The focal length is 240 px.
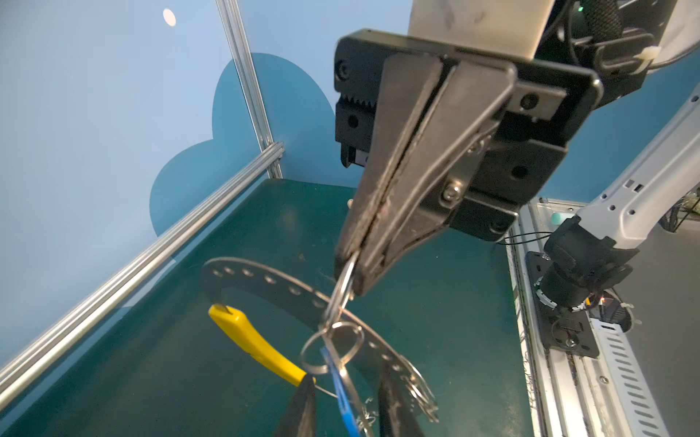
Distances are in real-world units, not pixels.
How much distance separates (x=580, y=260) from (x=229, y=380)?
0.544 meters

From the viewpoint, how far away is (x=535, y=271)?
46.7cm

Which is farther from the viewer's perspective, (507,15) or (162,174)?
(162,174)

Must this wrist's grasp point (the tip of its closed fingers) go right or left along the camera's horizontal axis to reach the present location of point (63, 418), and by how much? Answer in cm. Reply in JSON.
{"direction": "left", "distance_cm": 40.6}

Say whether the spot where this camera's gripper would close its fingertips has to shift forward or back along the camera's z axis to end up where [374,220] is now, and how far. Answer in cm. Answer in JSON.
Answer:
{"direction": "back", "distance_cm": 1.8}

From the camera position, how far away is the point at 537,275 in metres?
0.460

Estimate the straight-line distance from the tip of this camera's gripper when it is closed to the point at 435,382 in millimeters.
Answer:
324

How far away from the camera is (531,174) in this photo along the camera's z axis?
0.333 feet

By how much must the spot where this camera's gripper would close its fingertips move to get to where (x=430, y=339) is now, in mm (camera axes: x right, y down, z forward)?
(137, 110, 301)

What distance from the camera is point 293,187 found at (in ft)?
2.413

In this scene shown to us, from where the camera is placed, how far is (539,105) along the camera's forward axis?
8.9 cm

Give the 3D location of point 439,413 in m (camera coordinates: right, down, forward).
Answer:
(0.125, 0.225, 0.327)

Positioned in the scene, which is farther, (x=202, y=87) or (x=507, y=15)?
(x=202, y=87)

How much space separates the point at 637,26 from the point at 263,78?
68.2 centimetres

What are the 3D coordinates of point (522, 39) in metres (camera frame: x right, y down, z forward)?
(0.065, -0.067, 0.090)

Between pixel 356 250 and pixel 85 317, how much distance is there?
0.561 m

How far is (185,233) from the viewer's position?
53.7 centimetres

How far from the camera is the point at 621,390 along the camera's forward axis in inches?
13.12

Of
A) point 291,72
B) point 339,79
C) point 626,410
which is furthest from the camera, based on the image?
point 291,72

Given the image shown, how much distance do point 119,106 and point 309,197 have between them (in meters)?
0.411

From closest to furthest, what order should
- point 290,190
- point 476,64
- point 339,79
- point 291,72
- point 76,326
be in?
point 476,64 < point 339,79 < point 76,326 < point 291,72 < point 290,190

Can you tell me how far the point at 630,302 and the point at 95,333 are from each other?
93.2 centimetres

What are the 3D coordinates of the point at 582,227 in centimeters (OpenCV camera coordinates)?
(34.5, -1.0, 35.6)

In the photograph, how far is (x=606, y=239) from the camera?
1.077 ft

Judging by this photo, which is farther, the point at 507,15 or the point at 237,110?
the point at 237,110

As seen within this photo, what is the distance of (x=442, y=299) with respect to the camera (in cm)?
44.6

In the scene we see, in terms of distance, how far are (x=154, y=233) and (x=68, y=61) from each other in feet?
0.933
